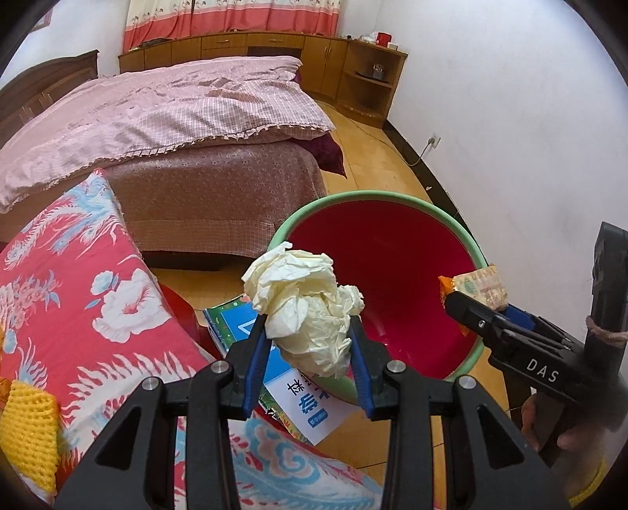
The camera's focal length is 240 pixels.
### closer one? the spot at (469, 195) / the spot at (205, 78)
spot at (205, 78)

### Depth reading at the spot at (453, 309)? In inches, please.
5.7

### From the camera, how far is the spot at (359, 144)? In inches, please.
64.4

### Length of the straight line joining the spot at (353, 334) and the spot at (453, 309)? In inches, please.
3.6

